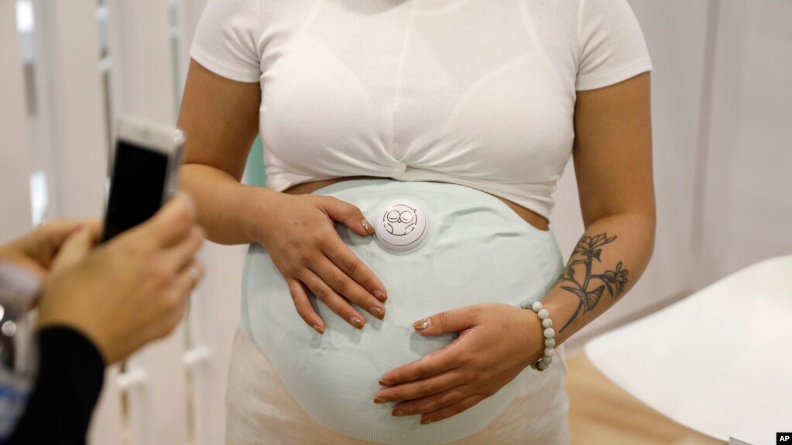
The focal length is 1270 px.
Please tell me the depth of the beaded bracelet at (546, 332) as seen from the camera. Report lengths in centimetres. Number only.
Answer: 132
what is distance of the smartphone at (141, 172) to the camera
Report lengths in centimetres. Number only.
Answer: 102
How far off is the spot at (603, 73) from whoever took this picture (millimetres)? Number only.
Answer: 1374
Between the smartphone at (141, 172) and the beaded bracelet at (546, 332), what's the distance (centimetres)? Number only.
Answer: 49
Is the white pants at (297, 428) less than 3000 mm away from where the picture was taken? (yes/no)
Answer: yes
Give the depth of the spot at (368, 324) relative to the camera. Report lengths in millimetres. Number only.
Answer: 1304
